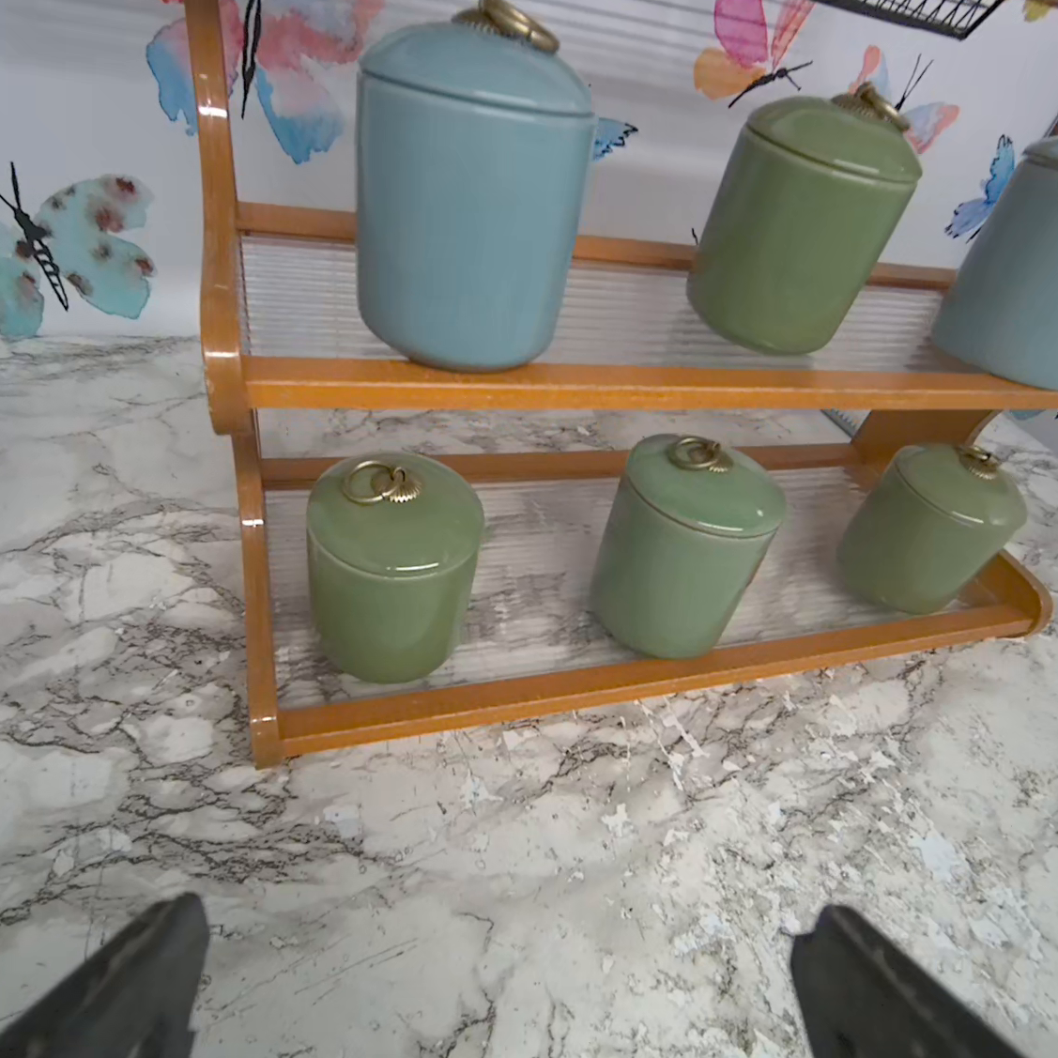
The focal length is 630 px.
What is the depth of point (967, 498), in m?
0.35
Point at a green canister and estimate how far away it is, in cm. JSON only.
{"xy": [696, 505], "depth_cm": 28.6}
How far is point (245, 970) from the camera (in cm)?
23.2
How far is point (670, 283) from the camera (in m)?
0.33
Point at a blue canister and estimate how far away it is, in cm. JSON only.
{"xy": [470, 102], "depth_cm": 17.0}
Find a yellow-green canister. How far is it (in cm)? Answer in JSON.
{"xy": [940, 517], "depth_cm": 35.3}
